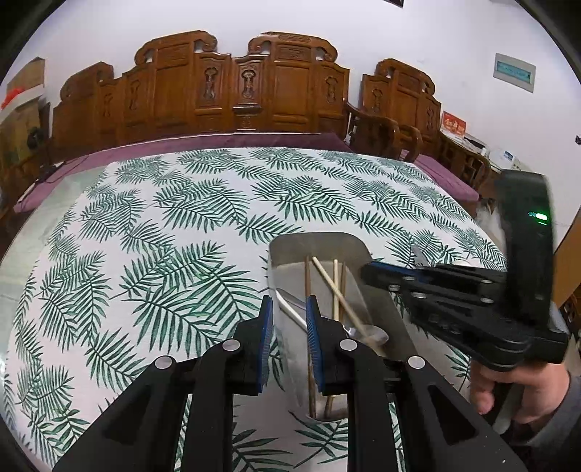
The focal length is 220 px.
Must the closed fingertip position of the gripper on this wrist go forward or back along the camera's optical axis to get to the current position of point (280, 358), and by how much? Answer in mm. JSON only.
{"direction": "forward", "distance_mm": 81}

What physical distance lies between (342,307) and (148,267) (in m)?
0.271

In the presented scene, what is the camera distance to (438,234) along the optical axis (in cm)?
41.4

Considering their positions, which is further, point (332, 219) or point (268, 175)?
point (268, 175)

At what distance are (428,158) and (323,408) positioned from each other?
5.355 feet

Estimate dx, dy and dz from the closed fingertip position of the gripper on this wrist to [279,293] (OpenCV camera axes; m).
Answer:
(-0.013, 0.022, 0.136)

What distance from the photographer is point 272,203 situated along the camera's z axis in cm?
41.1

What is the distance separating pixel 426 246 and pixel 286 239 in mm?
289

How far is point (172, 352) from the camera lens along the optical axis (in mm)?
196

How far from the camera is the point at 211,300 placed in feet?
0.829

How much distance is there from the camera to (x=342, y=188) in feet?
1.601

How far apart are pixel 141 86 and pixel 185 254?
4.308ft

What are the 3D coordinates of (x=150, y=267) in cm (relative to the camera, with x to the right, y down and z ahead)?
(-20.0, 2.9, 27.3)

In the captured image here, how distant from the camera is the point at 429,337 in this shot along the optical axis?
23.7 cm

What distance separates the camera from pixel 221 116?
105.3 cm

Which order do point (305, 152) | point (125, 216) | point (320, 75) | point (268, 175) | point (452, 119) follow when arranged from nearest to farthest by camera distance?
point (125, 216) < point (268, 175) < point (305, 152) < point (320, 75) < point (452, 119)

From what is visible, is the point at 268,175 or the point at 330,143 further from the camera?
the point at 330,143

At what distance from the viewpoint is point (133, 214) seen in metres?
0.351

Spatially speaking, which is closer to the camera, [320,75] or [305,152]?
[305,152]

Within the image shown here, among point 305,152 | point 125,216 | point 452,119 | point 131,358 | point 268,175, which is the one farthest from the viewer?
point 452,119

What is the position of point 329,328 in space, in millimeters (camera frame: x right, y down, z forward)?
(18, 37, 96)

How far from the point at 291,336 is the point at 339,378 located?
17.1cm

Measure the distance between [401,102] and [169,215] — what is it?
1.562 m

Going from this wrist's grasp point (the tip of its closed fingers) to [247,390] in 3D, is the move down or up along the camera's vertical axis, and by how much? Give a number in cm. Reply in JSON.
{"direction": "down", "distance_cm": 1.7}

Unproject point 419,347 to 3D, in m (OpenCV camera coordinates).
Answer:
(0.163, 0.127, 0.227)

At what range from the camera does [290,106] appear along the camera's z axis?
43.30 inches

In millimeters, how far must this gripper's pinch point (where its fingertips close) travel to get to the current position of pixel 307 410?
131
